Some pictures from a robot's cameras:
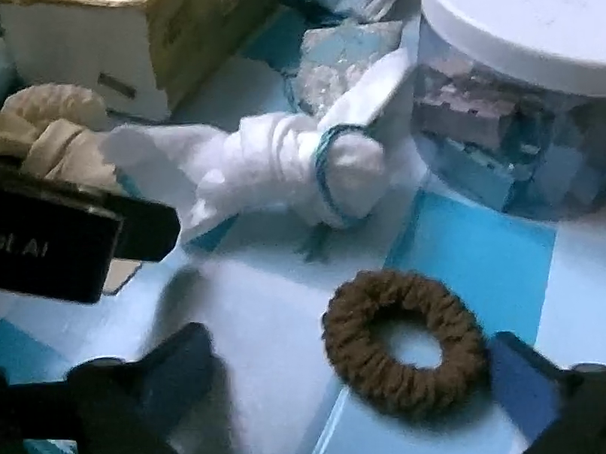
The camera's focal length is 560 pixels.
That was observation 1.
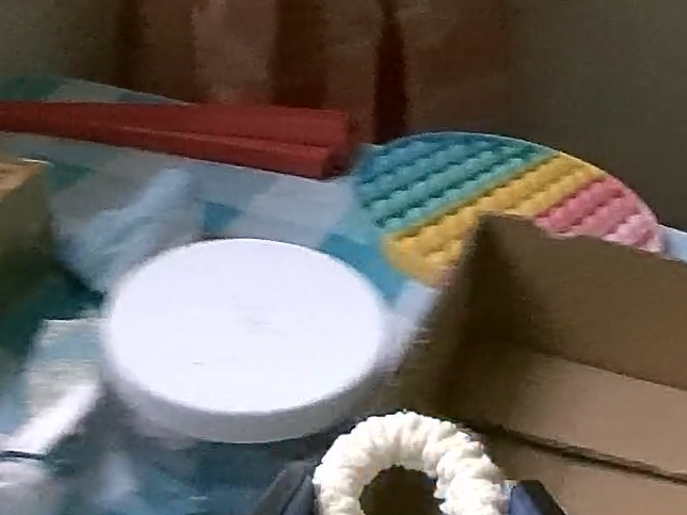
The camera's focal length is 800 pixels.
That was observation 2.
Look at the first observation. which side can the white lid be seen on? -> right
